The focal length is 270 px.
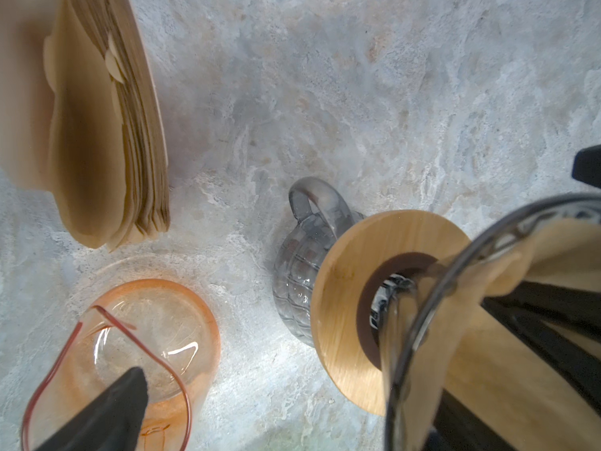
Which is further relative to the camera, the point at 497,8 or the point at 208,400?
the point at 497,8

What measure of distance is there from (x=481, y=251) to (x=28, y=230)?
0.27 metres

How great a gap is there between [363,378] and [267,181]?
15.3 cm

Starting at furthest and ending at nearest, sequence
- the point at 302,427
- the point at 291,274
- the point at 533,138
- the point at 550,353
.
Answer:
the point at 533,138, the point at 302,427, the point at 291,274, the point at 550,353

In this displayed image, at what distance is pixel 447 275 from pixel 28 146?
0.538 feet

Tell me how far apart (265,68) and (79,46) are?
0.469ft

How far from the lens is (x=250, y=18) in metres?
0.22

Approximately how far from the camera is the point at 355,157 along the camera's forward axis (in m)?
0.25

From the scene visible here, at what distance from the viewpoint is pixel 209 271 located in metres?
0.22

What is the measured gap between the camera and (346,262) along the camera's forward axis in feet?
0.43

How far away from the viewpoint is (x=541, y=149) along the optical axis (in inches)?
12.37

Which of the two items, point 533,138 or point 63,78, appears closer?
point 63,78

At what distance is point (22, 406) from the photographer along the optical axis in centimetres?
18.0

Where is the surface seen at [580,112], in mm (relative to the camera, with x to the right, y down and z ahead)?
(309, -117, 328)

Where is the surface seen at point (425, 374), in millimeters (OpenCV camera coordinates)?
(28, 32, 64)

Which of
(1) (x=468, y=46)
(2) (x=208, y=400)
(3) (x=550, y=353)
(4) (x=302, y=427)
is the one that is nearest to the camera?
(3) (x=550, y=353)

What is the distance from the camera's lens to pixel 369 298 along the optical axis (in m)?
0.14

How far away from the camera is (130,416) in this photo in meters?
0.08

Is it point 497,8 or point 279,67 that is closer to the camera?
point 279,67

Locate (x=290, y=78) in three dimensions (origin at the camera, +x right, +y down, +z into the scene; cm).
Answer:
(-1.0, -11.8, 23.1)

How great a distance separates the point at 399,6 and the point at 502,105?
5.63 inches

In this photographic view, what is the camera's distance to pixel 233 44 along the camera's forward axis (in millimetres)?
216

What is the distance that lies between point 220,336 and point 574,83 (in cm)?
44.7
